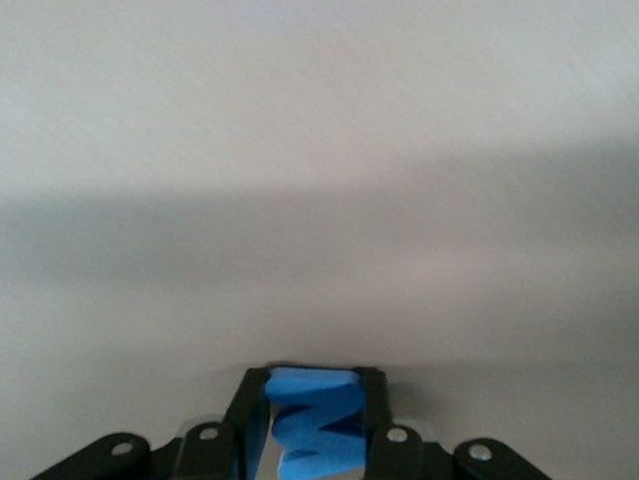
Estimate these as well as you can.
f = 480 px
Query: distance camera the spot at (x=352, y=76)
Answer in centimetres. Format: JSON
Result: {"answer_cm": 14}
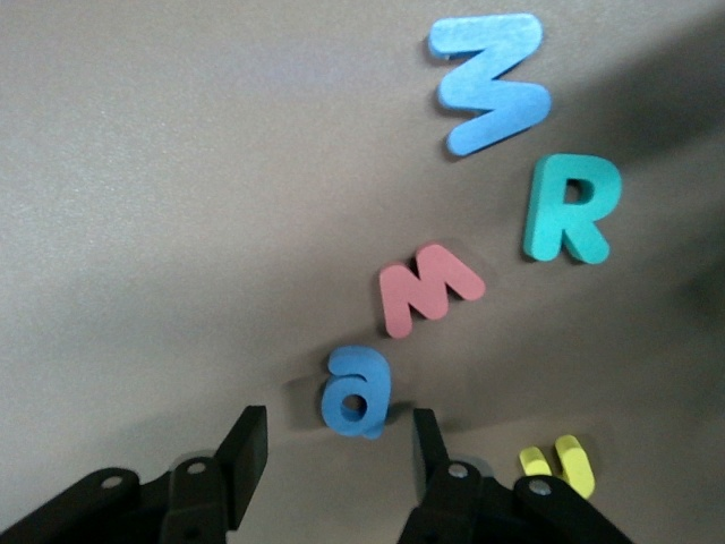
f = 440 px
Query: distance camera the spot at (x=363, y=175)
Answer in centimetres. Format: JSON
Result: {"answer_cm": 14}
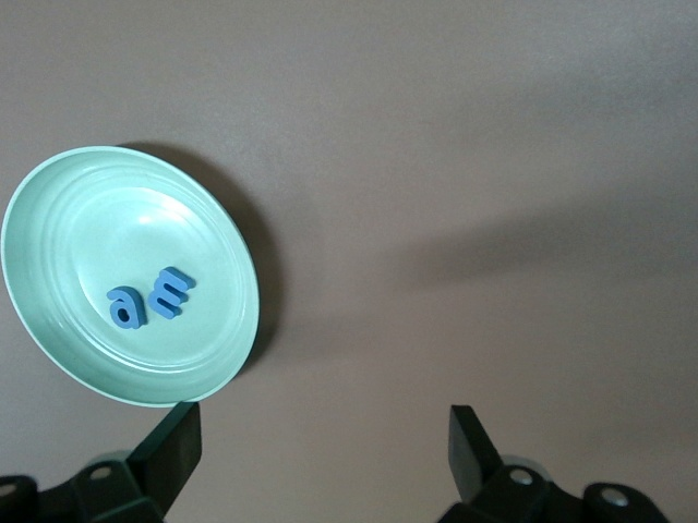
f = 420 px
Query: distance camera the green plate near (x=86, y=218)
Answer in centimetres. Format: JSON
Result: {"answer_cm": 31}
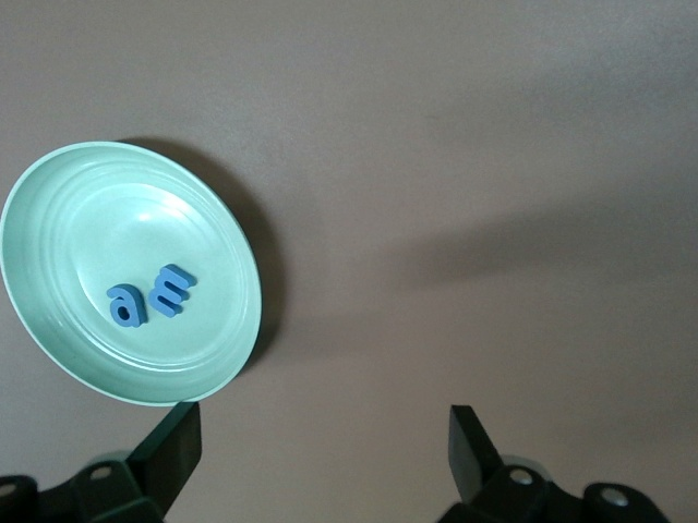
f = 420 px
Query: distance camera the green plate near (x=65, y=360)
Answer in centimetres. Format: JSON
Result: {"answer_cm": 33}
